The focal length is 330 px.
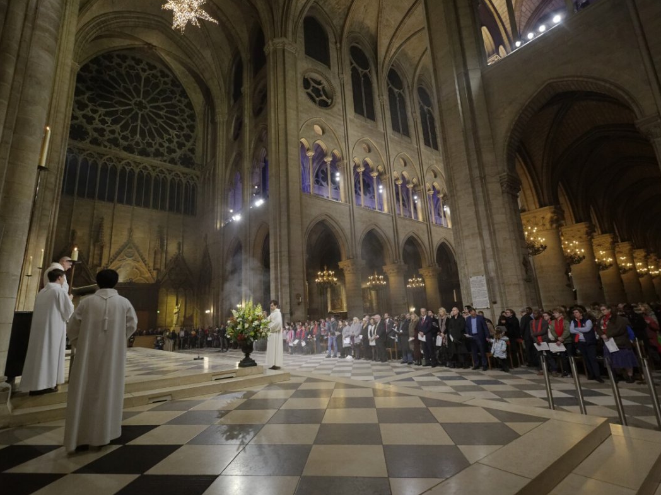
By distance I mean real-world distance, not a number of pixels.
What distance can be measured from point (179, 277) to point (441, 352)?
17.9 metres

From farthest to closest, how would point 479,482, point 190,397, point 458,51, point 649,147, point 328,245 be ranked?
point 328,245 > point 649,147 > point 458,51 > point 190,397 > point 479,482

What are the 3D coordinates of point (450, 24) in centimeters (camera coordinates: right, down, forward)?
(391, -736, 1117)

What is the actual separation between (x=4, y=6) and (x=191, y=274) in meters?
19.4

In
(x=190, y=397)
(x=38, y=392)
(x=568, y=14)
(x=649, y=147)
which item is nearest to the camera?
(x=38, y=392)

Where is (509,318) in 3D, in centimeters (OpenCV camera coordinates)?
(411, 164, 787)

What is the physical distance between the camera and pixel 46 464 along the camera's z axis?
2185 millimetres

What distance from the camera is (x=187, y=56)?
892 inches

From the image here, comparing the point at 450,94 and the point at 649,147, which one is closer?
the point at 450,94

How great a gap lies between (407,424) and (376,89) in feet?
75.8

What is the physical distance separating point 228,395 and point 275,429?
1974 millimetres

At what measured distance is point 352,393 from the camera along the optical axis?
434 centimetres

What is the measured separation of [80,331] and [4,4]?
12.9 ft

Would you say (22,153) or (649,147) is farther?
(649,147)

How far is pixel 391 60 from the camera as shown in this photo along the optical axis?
22.9m

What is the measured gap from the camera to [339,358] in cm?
1148

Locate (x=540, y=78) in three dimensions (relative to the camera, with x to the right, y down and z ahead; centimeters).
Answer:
(582, -472, 954)

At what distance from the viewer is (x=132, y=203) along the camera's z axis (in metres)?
21.4

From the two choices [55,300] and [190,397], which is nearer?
[55,300]

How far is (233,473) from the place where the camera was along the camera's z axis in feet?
6.53

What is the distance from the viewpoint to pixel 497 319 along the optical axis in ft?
29.5

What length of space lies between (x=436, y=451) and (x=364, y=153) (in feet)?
64.4

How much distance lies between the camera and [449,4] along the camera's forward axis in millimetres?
11251
